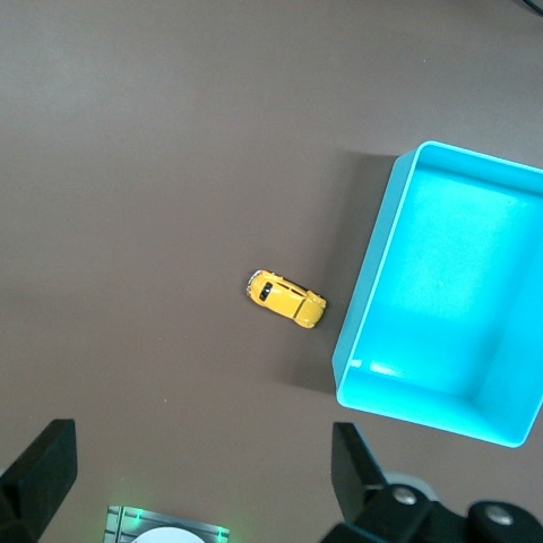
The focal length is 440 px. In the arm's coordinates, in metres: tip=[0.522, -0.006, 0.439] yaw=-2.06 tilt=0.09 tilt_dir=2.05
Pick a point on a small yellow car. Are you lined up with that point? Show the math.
Small yellow car: pixel (270, 291)
Going straight down, the gripper lands at: (241, 256)
Gap right in the picture ≈ 0.040 m
Gap up in the picture ≈ -0.042 m
Picture right, in the arm's axes = (cos(yaw), sin(yaw)) = (cos(-2.06), sin(-2.06)) = (-0.470, -0.883)
Picture up, in the arm's axes = (-sin(yaw), cos(yaw)) = (0.883, -0.470)
Move = gap right × picture right + gap up × picture up = 0.040 × (-0.470, -0.883) + (-0.042) × (0.883, -0.470) = (-0.056, -0.016) m
New position = tip + move = (0.522, -0.006) + (-0.056, -0.016) = (0.466, -0.022) m
Distance to move = √((-0.056)² + (-0.016)²) = 0.058 m
Lined up (within 0.02 m)? 0.058 ≥ 0.02, so no
